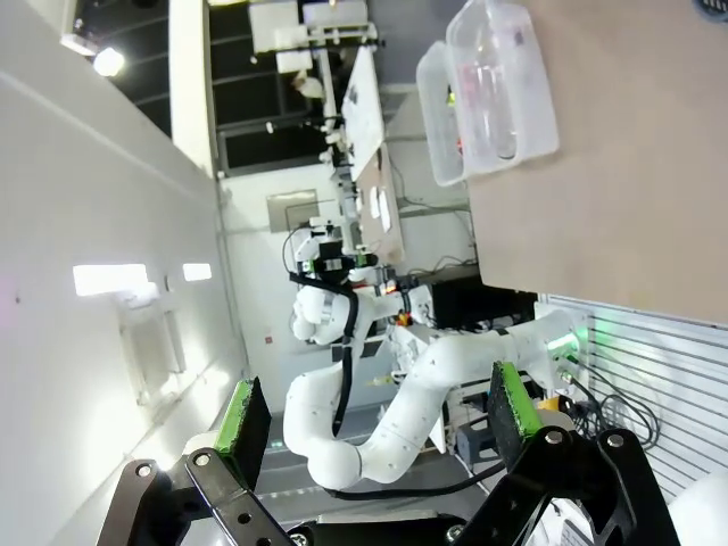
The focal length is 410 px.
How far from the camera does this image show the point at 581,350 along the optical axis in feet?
2.921

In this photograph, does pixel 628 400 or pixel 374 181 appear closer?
pixel 628 400

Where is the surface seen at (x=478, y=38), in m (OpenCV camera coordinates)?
(0.259, -0.554, 0.804)

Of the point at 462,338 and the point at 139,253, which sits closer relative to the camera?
the point at 462,338

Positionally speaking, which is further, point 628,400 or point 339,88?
point 339,88

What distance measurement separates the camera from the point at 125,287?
233.5 cm

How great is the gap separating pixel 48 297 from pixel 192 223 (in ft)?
8.301

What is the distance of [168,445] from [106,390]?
0.804 m

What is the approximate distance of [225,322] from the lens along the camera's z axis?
463.0 centimetres

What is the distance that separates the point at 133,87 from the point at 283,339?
152.36 inches

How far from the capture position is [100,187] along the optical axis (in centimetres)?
212.3

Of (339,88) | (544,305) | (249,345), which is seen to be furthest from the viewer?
(249,345)

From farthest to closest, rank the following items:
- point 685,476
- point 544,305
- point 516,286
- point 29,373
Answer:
point 29,373
point 544,305
point 516,286
point 685,476

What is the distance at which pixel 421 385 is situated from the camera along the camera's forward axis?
88.8 cm

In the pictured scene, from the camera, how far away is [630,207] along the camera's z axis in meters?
0.515

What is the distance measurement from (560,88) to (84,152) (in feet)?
7.884

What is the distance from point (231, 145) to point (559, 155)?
4785 mm

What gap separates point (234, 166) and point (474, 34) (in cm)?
452.7

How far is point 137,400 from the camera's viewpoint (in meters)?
2.208

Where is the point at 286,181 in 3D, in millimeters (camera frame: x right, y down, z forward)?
(-975, -1243, 4984)

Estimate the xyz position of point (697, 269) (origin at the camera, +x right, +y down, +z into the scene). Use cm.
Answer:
(42.4, -1.6, 40.4)

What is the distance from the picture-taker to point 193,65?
425.1cm

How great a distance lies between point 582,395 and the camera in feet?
2.907
